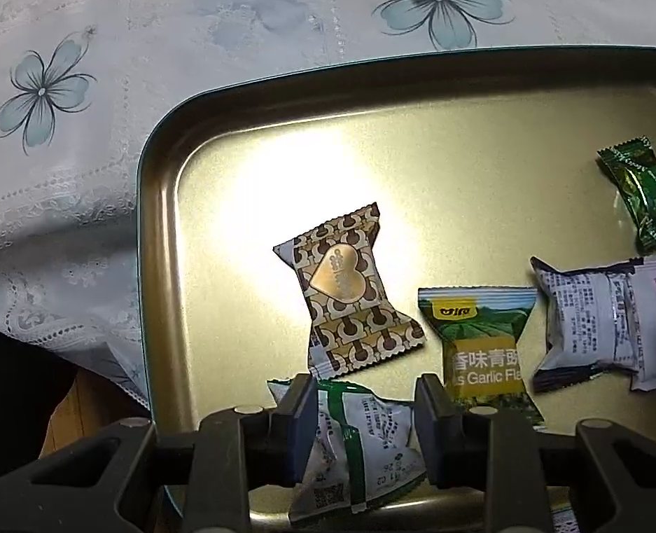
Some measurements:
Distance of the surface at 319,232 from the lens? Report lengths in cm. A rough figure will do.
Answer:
24
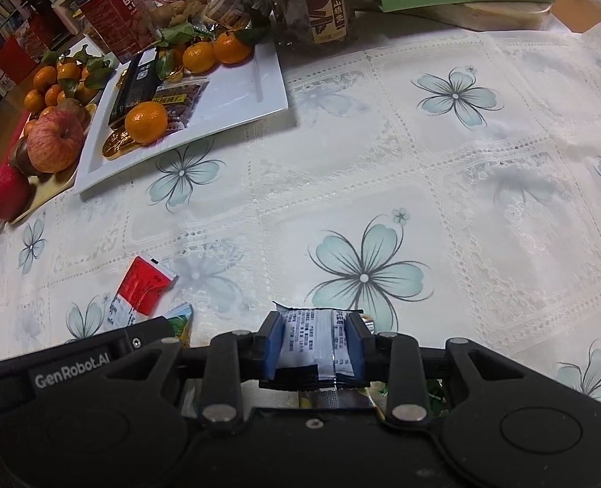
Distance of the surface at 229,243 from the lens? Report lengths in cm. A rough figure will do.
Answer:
24
